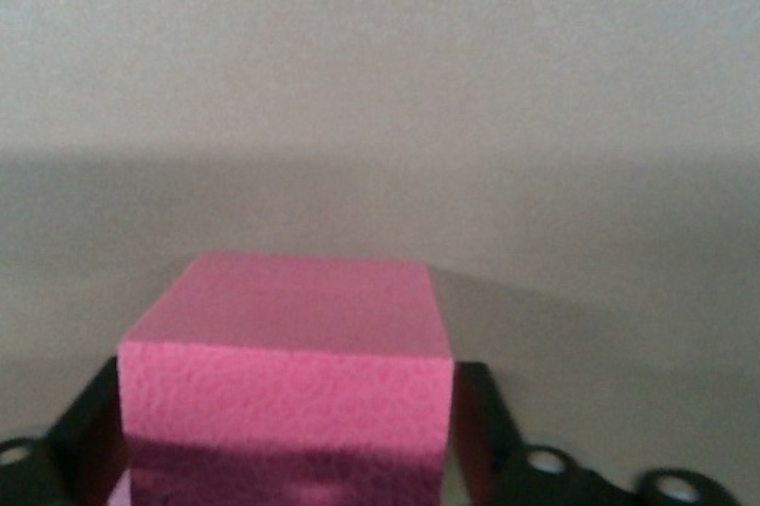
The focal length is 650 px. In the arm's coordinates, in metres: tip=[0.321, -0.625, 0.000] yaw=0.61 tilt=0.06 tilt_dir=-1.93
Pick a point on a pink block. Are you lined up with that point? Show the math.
Pink block: at (287, 379)
Spot straight below the gripper: (298, 404)
Offset right in the picture ≈ 0.004 m
Offset up in the picture ≈ 0.028 m
Picture right, in the arm's axes = (cos(yaw), sin(yaw)) = (cos(0.61), sin(0.61)) = (0.820, 0.573)
Picture up, in the arm's axes = (-sin(yaw), cos(yaw)) = (-0.573, 0.820)
Move = offset right × picture right + offset up × picture up = 0.004 × (0.820, 0.573) + 0.028 × (-0.573, 0.820) = (-0.013, 0.025) m
New position = tip + move = (0.321, -0.625) + (-0.013, 0.025) = (0.308, -0.600) m
Length of the move = √((-0.013)² + 0.025²) = 0.028 m
Lined up (within 0.02 m)? 0.028 ≥ 0.02, so no
